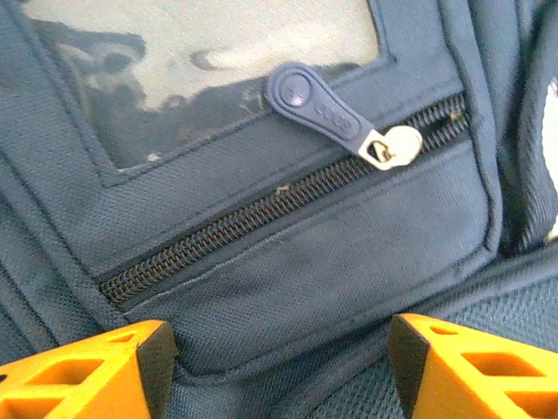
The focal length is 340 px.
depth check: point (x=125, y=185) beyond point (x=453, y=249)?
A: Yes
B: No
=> B
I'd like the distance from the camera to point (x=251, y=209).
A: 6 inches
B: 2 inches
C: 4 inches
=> C
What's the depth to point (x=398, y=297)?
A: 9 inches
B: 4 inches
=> B
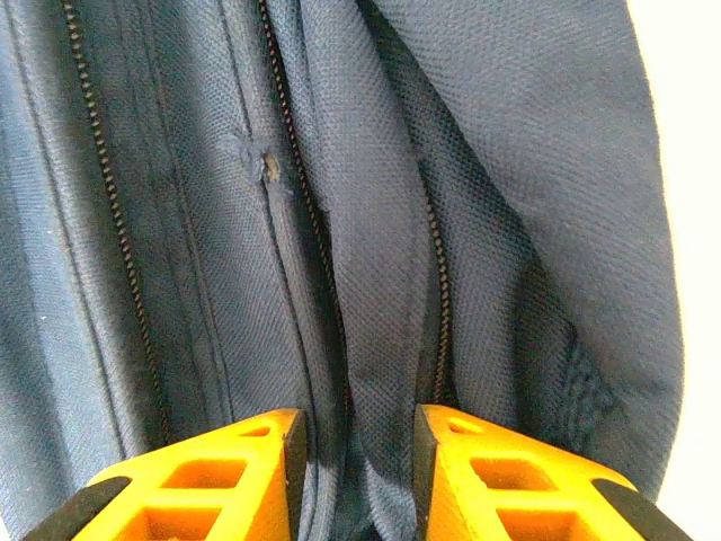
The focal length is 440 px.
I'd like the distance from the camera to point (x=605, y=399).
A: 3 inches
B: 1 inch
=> A
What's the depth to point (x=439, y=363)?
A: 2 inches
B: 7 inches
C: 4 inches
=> C
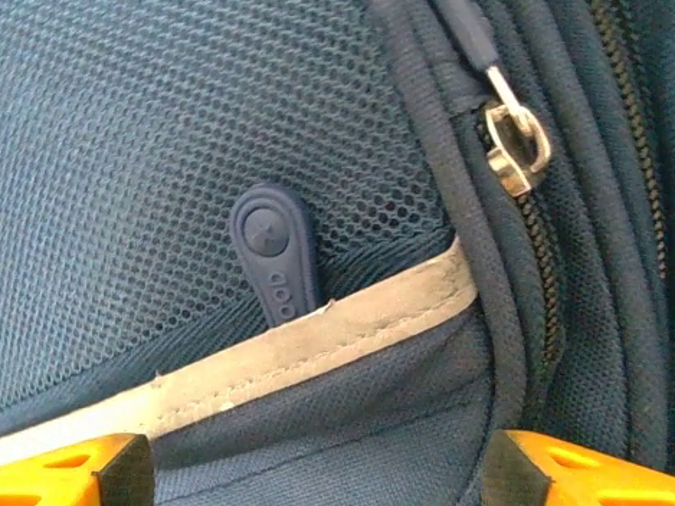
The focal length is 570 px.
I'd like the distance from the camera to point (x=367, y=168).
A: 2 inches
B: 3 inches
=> B
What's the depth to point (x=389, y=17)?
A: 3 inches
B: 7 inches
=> A
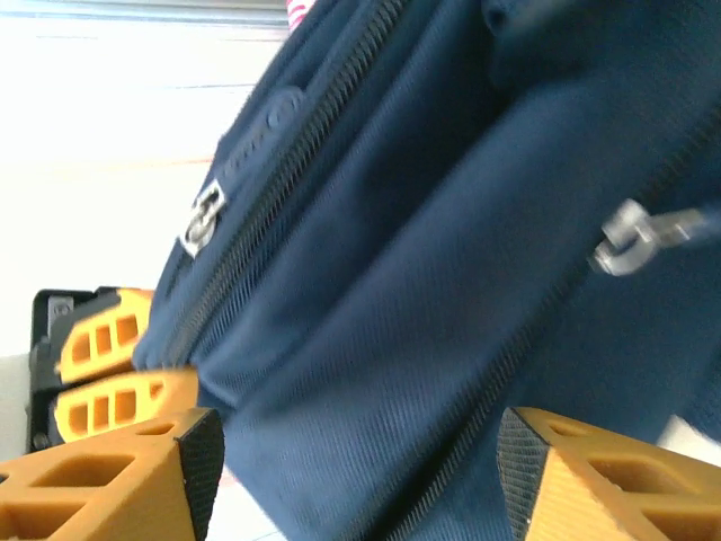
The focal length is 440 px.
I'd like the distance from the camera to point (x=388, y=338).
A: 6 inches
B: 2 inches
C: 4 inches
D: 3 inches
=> C
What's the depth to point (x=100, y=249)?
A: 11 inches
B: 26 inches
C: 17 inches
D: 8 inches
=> B
